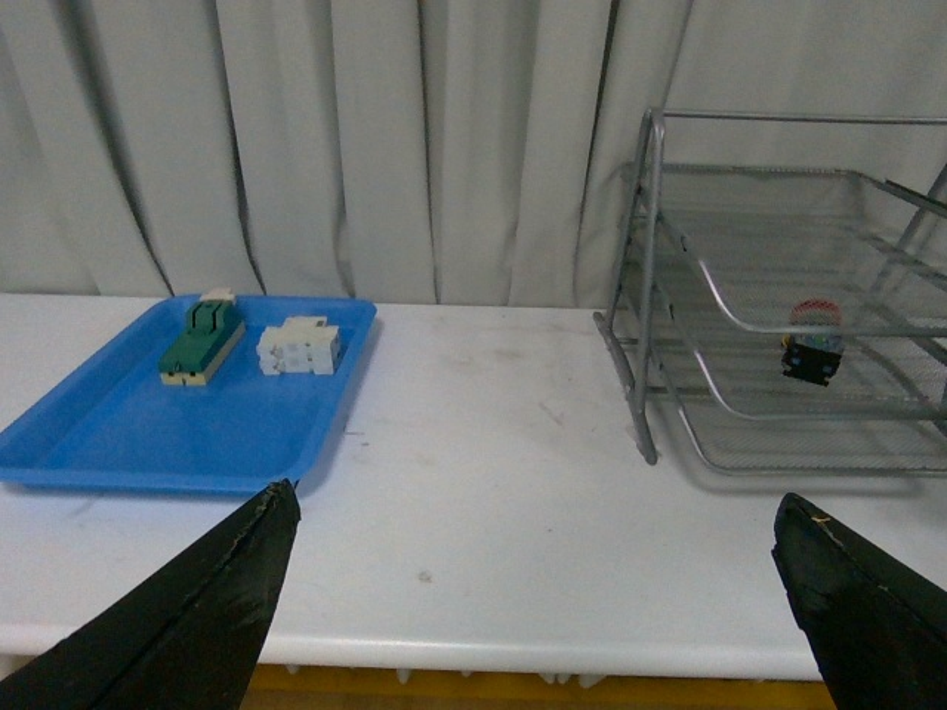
Across the image, toward the white terminal block near [299, 348], which way does the flat blue tray near [89, 429] need to go? Left or right?
Answer: Right
What displacement of the rack near [647, 296], in camera-frame left/right, up/down and forward/back, would make it coincide with the white terminal block near [299, 348]?
Answer: Left by 0.326 m, down by 0.041 m and forward by 0.105 m
Is a finger opening of 0.21 m wide enough for the white terminal block near [299, 348]?
Answer: Yes
Tell me whether the rack near [647, 296] needs to go down or up in the image to reach the flat blue tray near [89, 429].
Answer: Down
